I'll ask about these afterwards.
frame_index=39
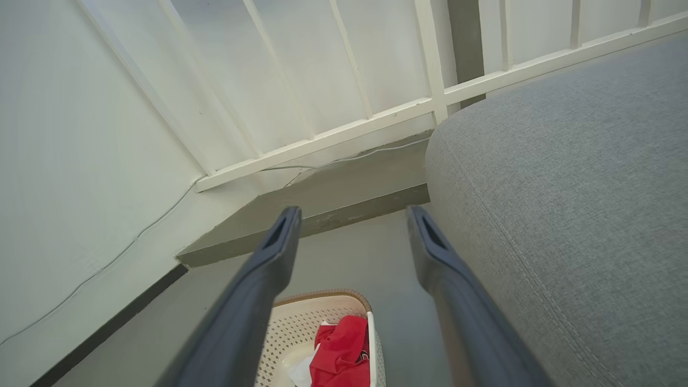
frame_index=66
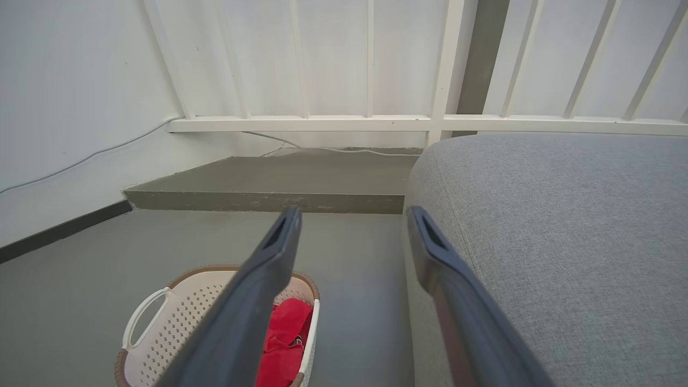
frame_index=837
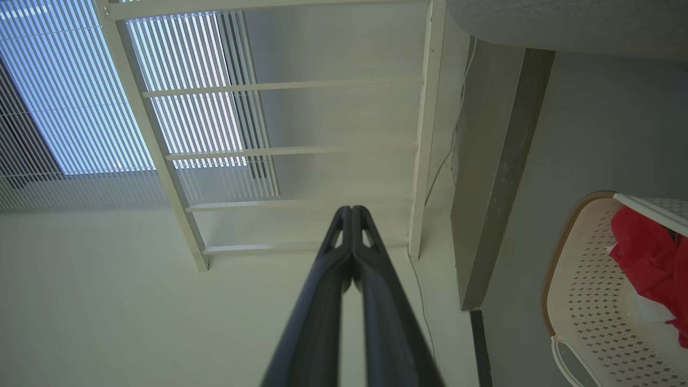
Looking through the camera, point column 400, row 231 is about 106 centimeters away.
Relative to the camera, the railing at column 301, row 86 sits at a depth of 75 centimeters.
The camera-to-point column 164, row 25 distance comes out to 74 centimeters.
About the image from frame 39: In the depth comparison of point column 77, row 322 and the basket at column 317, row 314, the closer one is the basket at column 317, row 314.
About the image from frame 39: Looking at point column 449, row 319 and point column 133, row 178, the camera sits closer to point column 449, row 319.
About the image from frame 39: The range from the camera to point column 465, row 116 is 45 centimeters.
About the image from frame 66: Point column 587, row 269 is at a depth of 22 centimeters.
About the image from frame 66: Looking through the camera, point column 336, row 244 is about 73 centimeters away.
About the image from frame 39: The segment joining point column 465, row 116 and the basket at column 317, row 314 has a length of 47 centimeters.
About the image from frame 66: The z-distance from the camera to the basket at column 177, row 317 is 48 centimeters.
